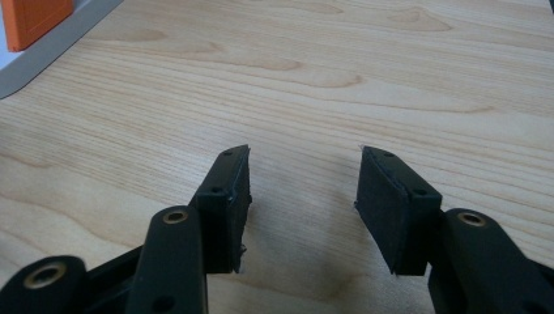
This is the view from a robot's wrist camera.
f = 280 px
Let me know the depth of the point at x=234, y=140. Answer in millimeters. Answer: 129 mm
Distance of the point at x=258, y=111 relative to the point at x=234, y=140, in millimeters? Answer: 20 mm
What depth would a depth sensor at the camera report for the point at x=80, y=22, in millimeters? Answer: 163 mm
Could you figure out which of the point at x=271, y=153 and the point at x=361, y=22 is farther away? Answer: the point at x=361, y=22
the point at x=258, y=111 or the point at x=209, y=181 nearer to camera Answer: the point at x=209, y=181
